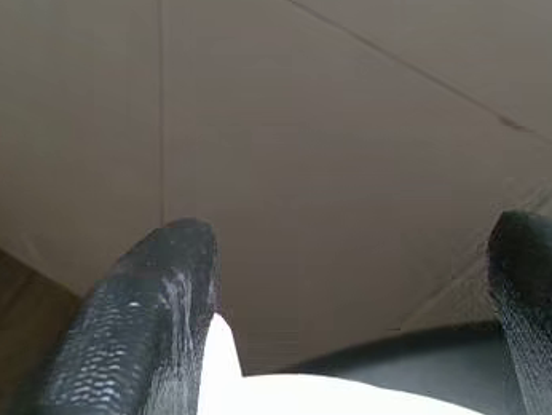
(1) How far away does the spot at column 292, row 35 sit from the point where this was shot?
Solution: Approximately 27.7 cm.
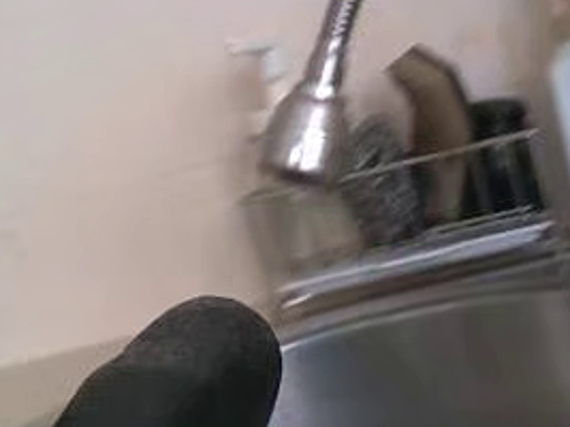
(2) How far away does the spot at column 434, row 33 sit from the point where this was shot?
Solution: Approximately 59.2 cm.
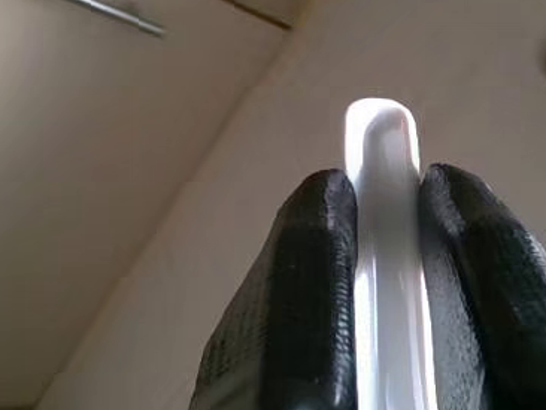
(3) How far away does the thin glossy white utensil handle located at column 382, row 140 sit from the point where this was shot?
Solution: Approximately 11.4 cm.
